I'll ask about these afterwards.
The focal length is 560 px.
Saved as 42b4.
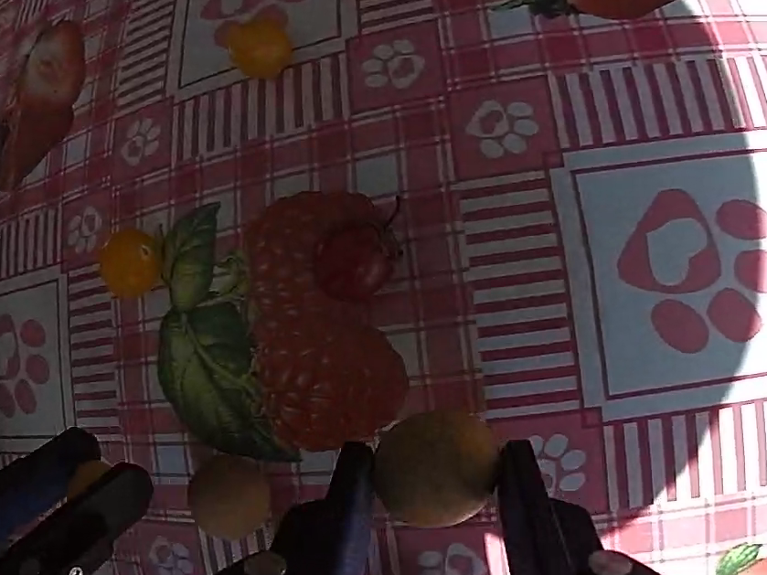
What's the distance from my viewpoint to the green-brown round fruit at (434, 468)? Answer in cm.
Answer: 10.8 cm
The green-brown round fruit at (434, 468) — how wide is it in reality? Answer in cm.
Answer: 2.5 cm
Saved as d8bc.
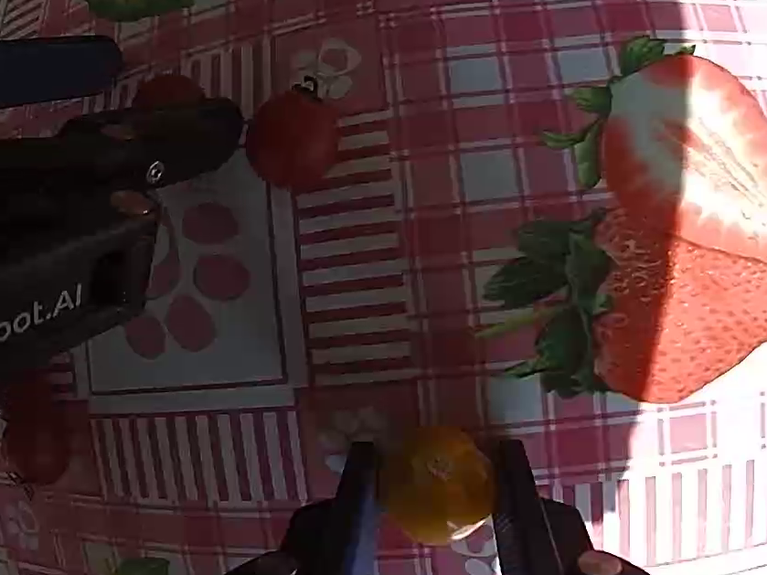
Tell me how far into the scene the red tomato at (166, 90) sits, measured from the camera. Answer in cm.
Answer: 13.5 cm
